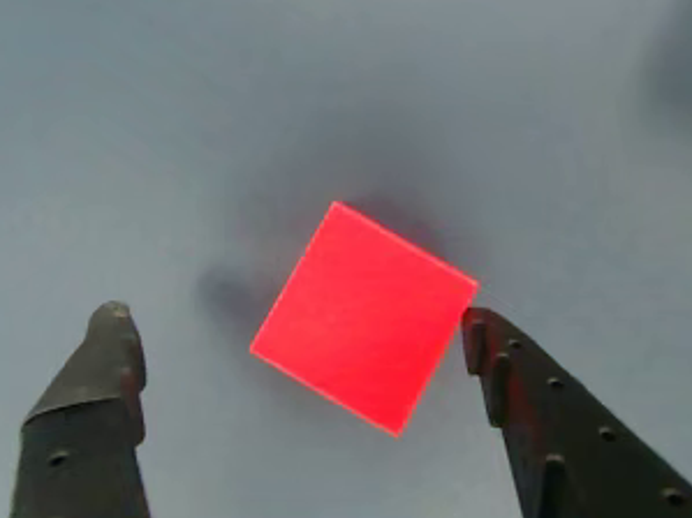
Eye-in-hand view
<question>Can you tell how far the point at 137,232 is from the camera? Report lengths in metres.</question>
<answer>0.158m.</answer>
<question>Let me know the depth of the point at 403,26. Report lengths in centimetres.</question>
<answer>About 15.5cm from the camera.</answer>
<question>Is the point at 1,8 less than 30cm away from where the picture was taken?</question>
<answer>Yes.</answer>
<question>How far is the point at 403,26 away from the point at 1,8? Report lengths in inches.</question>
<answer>Approximately 4.5in.</answer>
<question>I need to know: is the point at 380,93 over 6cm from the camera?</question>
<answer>Yes.</answer>
